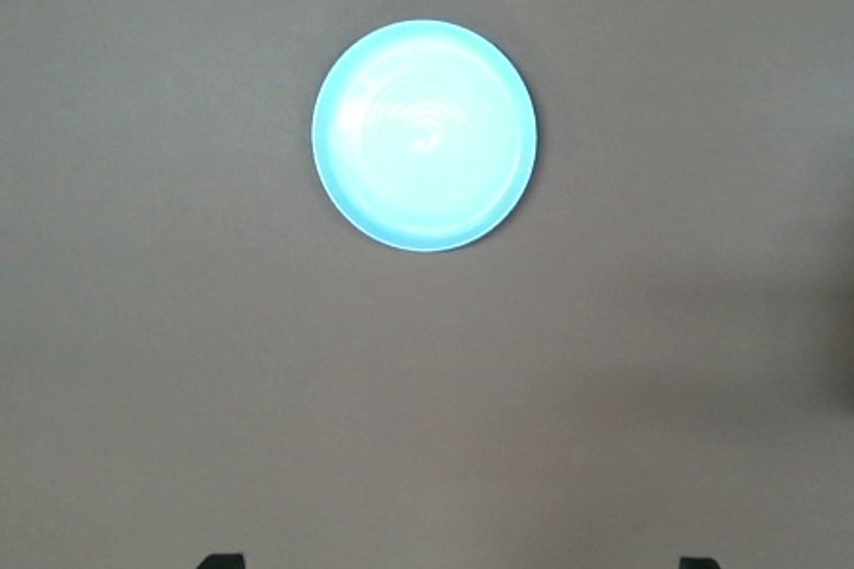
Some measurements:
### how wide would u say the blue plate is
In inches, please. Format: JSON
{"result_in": 7.2}

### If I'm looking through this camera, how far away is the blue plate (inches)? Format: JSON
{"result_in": 23.6}

